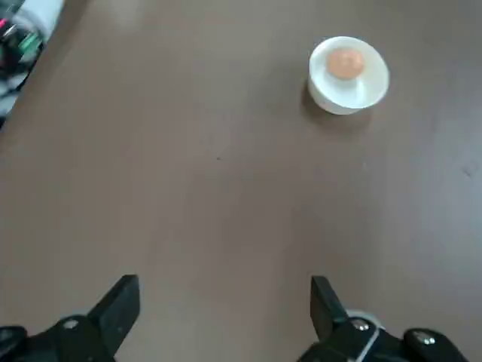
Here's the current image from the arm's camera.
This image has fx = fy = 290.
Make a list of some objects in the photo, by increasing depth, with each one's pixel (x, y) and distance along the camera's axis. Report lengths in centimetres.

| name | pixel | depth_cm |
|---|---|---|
| orange ball | [344, 63] | 43.7 |
| white cup | [334, 96] | 46.6 |

